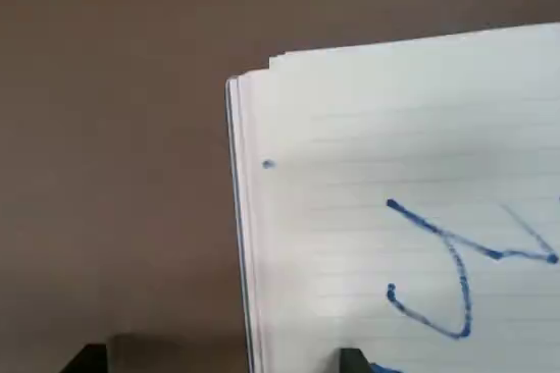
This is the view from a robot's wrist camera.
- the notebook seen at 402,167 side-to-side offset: 6 centimetres right
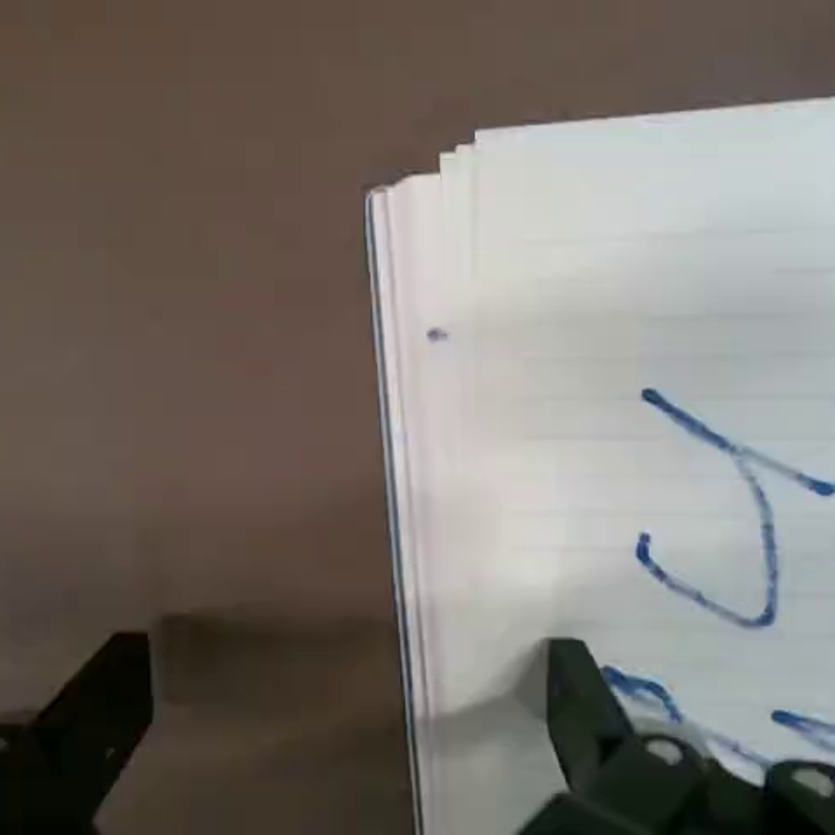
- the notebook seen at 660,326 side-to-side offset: 6 centimetres right
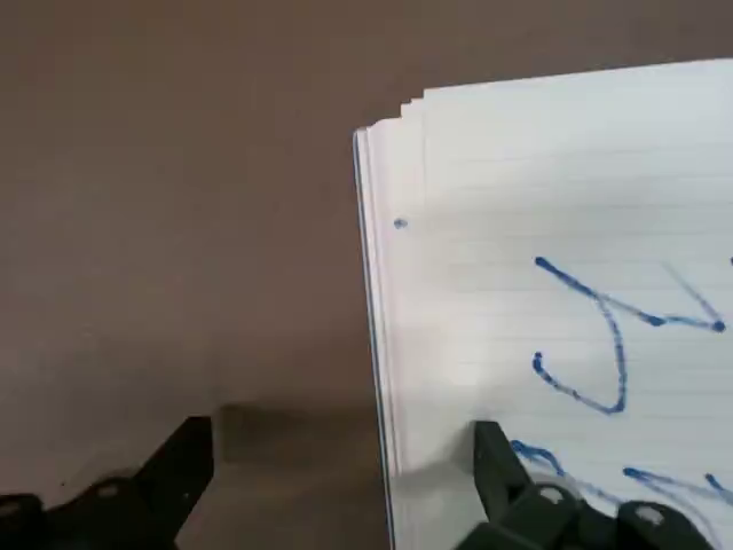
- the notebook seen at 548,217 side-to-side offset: 6 centimetres right
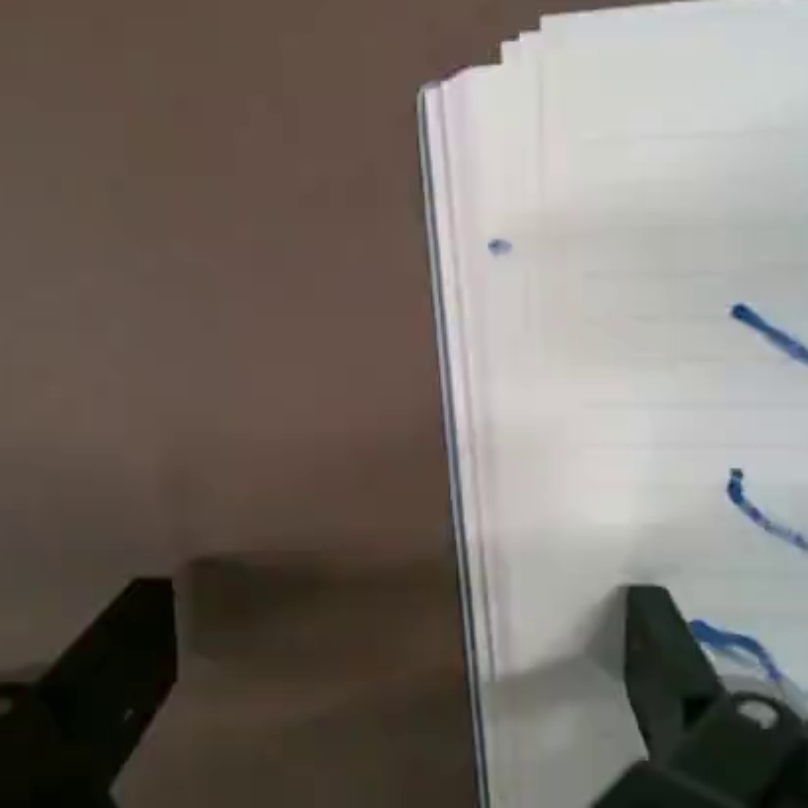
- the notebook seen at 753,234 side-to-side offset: 6 centimetres right
